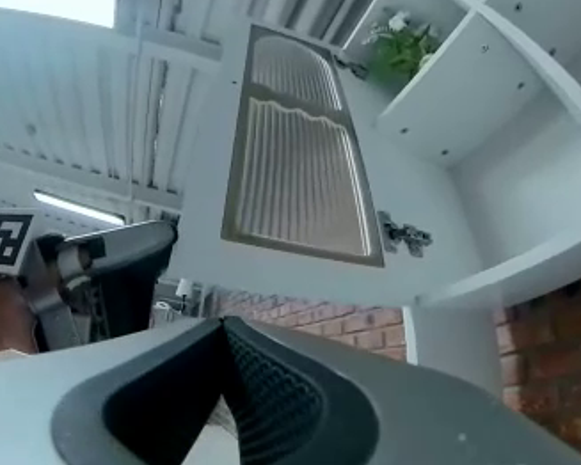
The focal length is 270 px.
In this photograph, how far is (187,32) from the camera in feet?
4.354

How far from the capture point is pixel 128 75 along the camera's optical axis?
1.529 metres

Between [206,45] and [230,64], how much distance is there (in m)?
1.362

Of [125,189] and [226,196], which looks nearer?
[226,196]

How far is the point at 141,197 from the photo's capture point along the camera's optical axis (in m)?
2.721

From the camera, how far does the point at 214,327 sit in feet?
0.332

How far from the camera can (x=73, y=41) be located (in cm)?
119.3

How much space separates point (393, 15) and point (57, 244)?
79.0cm

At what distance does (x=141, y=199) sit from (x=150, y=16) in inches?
79.81

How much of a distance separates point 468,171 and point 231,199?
0.513 meters

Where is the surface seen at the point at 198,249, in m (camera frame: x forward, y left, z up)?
(0.252, 0.089, -0.018)

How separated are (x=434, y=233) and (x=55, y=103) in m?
2.806

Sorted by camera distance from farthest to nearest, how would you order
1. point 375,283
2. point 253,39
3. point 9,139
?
point 9,139 > point 253,39 > point 375,283

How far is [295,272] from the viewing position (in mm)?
288

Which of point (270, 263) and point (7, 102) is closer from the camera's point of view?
point (270, 263)

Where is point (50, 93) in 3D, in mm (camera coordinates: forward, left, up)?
(1518, 2022, 1168)

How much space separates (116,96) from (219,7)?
113.6 cm

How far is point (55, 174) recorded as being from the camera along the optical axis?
2295 mm

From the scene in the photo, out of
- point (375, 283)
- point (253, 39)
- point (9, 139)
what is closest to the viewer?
point (375, 283)

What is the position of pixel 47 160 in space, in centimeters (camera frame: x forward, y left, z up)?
(225.5, 282.2, 77.7)

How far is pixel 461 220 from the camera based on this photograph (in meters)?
0.494

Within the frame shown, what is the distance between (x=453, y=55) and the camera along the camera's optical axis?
0.351 metres

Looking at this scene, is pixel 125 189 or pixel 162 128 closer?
pixel 162 128
